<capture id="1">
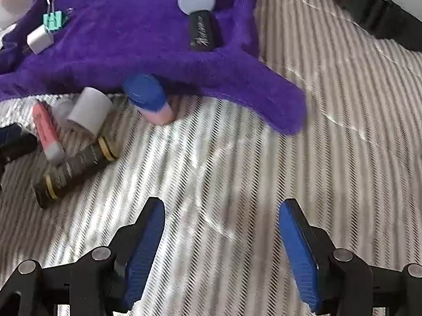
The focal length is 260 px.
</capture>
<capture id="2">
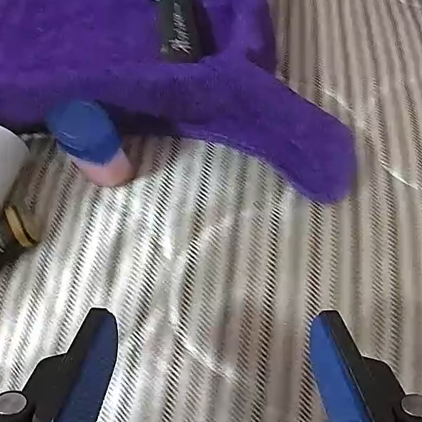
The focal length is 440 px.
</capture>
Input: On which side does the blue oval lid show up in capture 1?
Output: Left.
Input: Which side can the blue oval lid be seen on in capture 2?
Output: Left.
